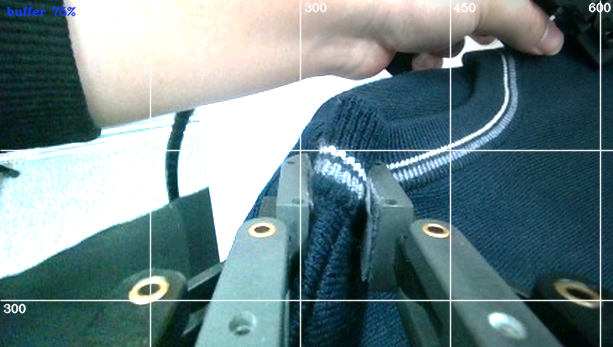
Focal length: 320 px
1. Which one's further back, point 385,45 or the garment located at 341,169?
point 385,45
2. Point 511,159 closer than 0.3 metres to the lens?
yes
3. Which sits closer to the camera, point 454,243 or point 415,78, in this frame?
point 454,243
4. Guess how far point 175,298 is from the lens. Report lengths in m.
around 0.056 metres
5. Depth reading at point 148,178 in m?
around 0.954 metres
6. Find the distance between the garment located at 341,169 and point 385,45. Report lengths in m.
around 0.094 metres
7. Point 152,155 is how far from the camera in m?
around 1.006 metres
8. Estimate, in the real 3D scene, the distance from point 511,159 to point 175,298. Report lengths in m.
around 0.169 metres
